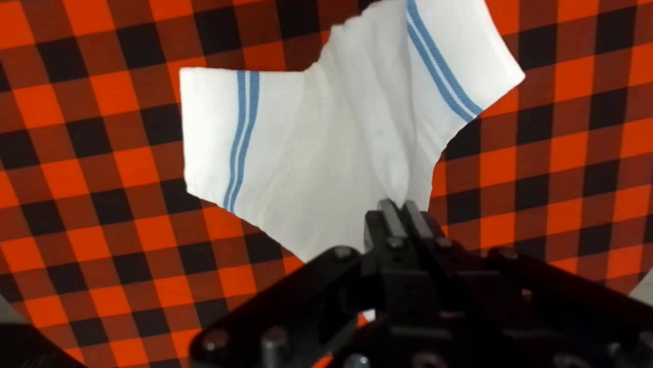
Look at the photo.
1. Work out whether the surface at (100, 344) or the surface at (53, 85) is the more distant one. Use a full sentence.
Of the surface at (100, 344) and the surface at (53, 85), the more distant from the viewpoint is the surface at (100, 344).
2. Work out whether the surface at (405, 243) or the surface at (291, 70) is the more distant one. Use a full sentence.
Of the surface at (405, 243) and the surface at (291, 70), the more distant from the viewpoint is the surface at (291, 70).
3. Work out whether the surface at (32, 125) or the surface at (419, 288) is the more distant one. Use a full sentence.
Of the surface at (32, 125) and the surface at (419, 288), the more distant from the viewpoint is the surface at (32, 125).
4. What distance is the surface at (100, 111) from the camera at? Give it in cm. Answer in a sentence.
The camera's distance to the surface at (100, 111) comes out to 39.7 cm.
